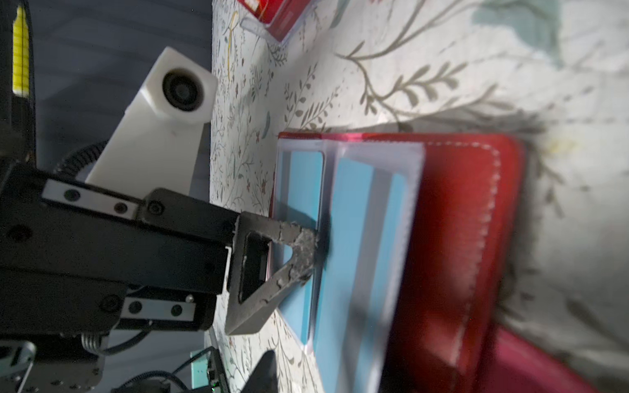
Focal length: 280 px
sensor-to-spot at pixel (171, 197) distance: 151 millimetres.
sensor-to-spot at pixel (233, 72) distance: 388 millimetres.
sensor-to-spot at pixel (49, 251) distance: 124 millimetres.
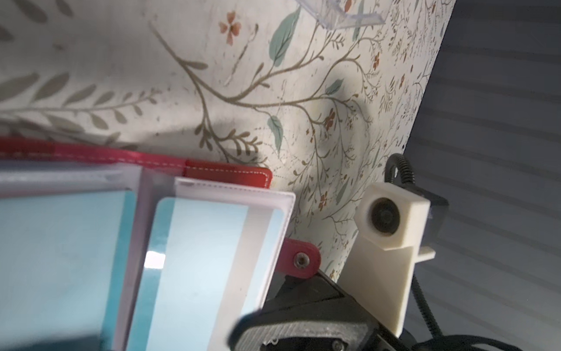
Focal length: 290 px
sensor-to-spot at pixel (49, 10) distance: 67 millimetres.
sensor-to-spot at pixel (139, 26) distance: 86 millimetres.
sensor-to-spot at pixel (242, 234) distance: 117 millimetres.
